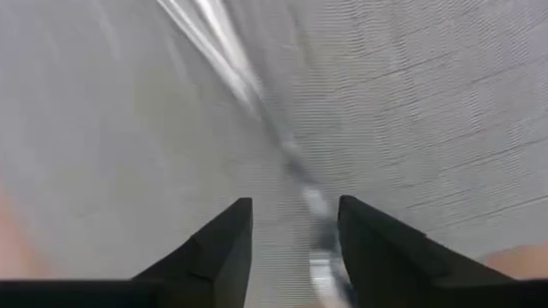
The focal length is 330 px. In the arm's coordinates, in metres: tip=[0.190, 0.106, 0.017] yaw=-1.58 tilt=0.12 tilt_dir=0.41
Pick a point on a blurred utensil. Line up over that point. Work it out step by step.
Blurred utensil: pixel (242, 83)
Going straight down, the gripper lands at: (290, 181)
Gap right in the picture ≈ -0.019 m
Gap up in the picture ≈ 0.040 m
Picture right, in the arm's axes = (cos(yaw), sin(yaw)) = (cos(-1.58), sin(-1.58)) = (-0.009, -1.000)
Picture up, in the arm's axes = (-sin(yaw), cos(yaw)) = (1.000, -0.009)
Move = gap right * picture right + gap up * picture up = -0.019 * (-0.009, -1.000) + 0.040 * (1.000, -0.009) = (0.040, 0.019) m
Target = tip + move = (0.190, 0.106) + (0.040, 0.019) = (0.230, 0.125) m
Length of the move = sqrt(0.040^2 + 0.019^2) = 0.044 m
Lined up already (within 0.02 m)? 0.044 >= 0.02, so no
